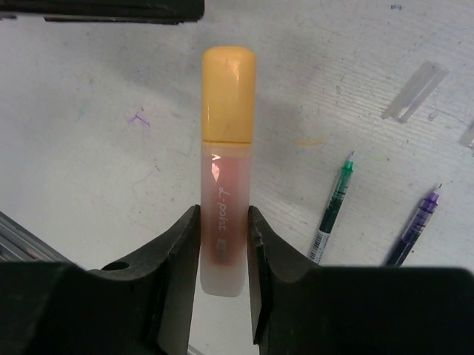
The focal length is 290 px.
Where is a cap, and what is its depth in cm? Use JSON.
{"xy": [229, 66], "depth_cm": 11.7}
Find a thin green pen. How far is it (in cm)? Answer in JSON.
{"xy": [333, 208], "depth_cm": 22.0}
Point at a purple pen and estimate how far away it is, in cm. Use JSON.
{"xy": [428, 205], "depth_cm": 19.9}
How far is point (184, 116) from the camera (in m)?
0.259
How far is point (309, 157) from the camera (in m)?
0.228
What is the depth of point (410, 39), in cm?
19.4
